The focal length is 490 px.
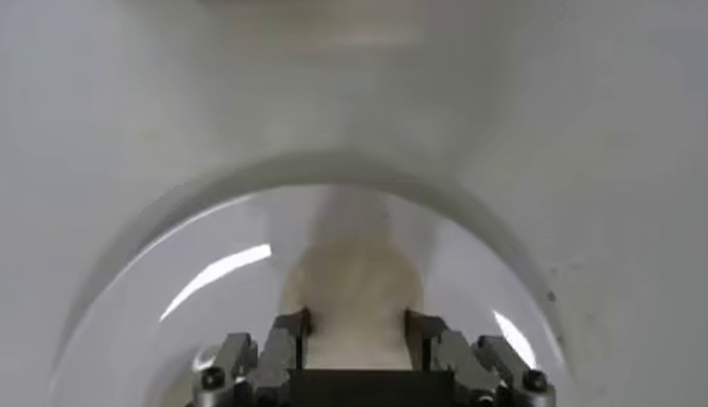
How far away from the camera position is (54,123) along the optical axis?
30.1 centimetres

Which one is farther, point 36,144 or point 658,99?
point 658,99

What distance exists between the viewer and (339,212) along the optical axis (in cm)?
29.4

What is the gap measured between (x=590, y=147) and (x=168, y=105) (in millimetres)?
286

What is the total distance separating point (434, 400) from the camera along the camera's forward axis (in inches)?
6.00

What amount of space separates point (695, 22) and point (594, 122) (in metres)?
0.106

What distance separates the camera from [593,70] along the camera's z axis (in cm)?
34.5

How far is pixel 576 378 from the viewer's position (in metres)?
0.332

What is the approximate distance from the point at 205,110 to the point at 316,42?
8.6 centimetres

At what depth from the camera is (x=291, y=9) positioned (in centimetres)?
32.2

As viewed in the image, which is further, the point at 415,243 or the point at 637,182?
the point at 637,182

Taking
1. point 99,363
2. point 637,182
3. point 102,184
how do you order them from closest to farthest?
point 99,363, point 102,184, point 637,182

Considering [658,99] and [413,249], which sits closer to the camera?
[413,249]

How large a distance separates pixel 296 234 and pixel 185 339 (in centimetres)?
9.5

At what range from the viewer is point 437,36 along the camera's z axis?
332 millimetres

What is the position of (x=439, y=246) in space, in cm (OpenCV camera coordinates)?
(5.2, 2.6, 29.8)

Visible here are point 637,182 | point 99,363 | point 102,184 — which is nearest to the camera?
point 99,363

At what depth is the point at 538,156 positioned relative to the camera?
0.337m

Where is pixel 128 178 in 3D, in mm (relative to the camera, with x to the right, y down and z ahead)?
(-145, -16, 304)

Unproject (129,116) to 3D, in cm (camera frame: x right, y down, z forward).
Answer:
(-14.5, -5.6, 30.6)

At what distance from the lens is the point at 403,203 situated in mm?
303

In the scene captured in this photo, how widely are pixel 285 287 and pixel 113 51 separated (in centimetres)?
18.9

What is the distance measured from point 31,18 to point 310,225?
0.225 m
